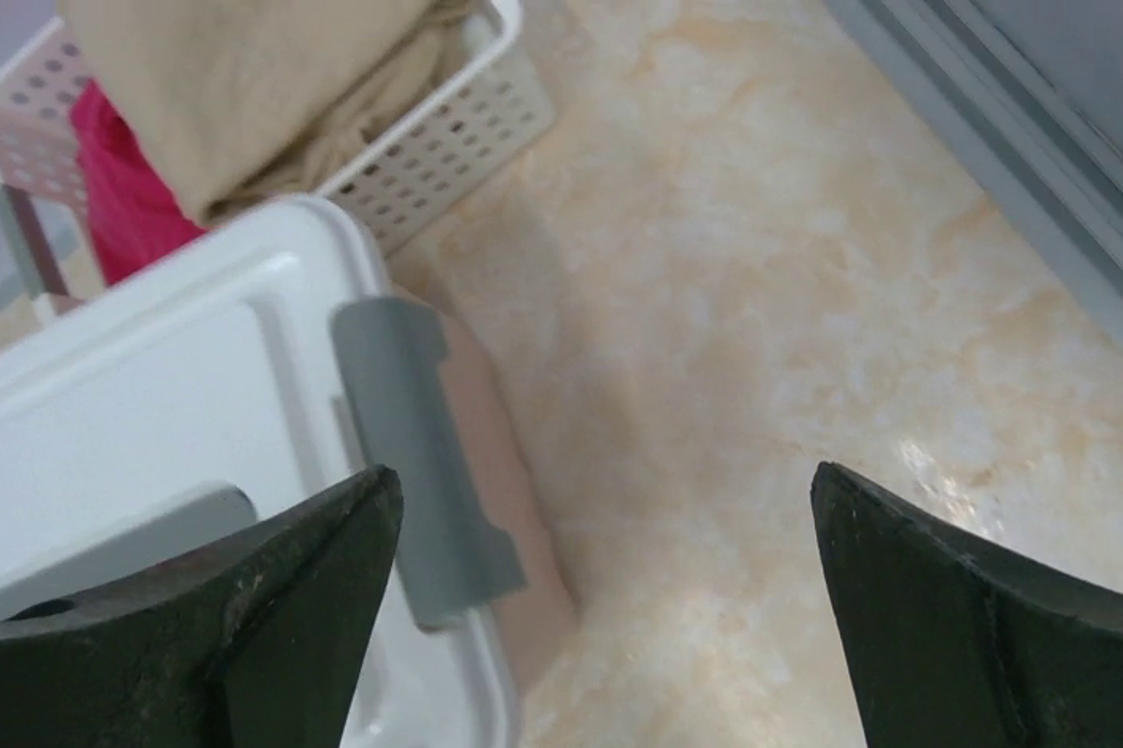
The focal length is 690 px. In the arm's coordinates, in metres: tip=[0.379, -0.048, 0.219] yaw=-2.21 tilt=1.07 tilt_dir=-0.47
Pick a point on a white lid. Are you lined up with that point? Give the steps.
White lid: at (172, 393)
Where the gripper would land, going straight down: (727, 498)
Offset right in the picture ≈ -0.170 m
Offset up in the picture ≈ 0.033 m
Picture right, in the arm's axes = (cos(yaw), sin(yaw)) = (cos(-2.21), sin(-2.21)) = (-0.597, -0.803)
Picture up, in the arm's axes = (-sin(yaw), cos(yaw)) = (0.803, -0.597)
Move = offset right × picture right + offset up × picture up = -0.170 × (-0.597, -0.803) + 0.033 × (0.803, -0.597) = (0.128, 0.117) m
Goal = tip + move = (0.379, -0.048) + (0.128, 0.117) = (0.507, 0.069) m
Distance to move = √(0.128² + 0.117²) = 0.173 m
Lined up (within 0.02 m)? 0.173 ≥ 0.02, so no
